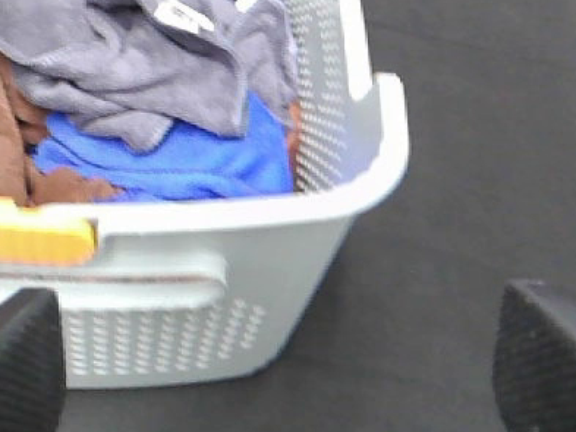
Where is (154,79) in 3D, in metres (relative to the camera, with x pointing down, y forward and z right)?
(-0.080, 0.417, -0.078)

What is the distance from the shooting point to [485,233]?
20.41 inches

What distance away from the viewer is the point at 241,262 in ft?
0.961

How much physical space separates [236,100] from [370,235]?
0.140 meters

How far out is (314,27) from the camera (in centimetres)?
45.3

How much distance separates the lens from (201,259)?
281 millimetres

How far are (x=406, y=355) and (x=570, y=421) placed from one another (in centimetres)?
36.5

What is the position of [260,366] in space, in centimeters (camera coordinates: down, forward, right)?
(8.6, 42.4, -1.6)

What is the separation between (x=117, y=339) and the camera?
341 mm

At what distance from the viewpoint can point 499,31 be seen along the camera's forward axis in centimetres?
65.5

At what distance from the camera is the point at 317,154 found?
0.424 m

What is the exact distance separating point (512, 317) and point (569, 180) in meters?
0.489

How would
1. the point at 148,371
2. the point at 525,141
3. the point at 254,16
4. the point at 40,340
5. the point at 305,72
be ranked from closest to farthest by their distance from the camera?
the point at 40,340 < the point at 148,371 < the point at 305,72 < the point at 254,16 < the point at 525,141

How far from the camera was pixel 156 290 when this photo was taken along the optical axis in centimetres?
30.0

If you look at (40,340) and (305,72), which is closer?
(40,340)

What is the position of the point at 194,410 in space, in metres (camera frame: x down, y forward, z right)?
(0.106, 0.410, -0.052)

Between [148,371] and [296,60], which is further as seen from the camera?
[296,60]

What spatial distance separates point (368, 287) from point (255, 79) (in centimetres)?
15.6

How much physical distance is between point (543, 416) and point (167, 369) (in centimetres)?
30.2

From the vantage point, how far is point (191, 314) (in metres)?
0.330

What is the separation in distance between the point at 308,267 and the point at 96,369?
130mm

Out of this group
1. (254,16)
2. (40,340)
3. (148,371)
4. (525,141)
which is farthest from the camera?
(525,141)
